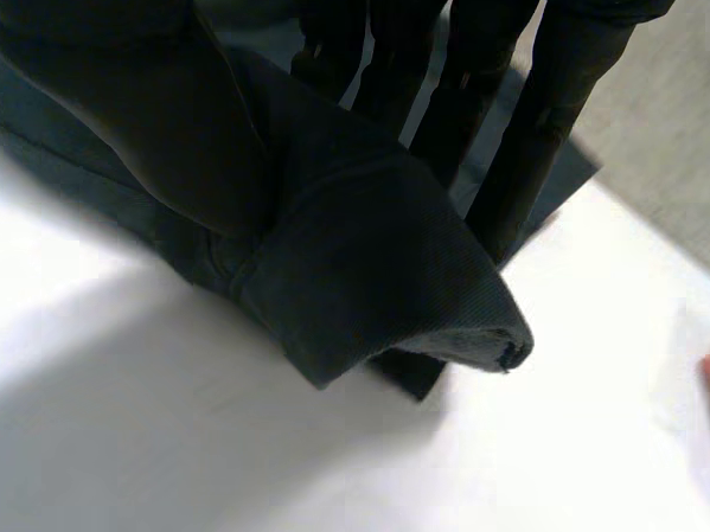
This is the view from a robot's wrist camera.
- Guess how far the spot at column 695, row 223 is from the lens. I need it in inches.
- That's 21.2 inches.
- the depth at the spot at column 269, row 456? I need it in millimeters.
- Estimated at 129 millimeters.
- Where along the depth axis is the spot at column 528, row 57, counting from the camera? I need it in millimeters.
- I'd say 558 millimeters.
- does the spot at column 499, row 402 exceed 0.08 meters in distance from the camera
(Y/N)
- Y
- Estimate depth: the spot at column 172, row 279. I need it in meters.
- Roughly 0.151 meters from the viewpoint.
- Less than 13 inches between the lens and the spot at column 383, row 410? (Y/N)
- Y
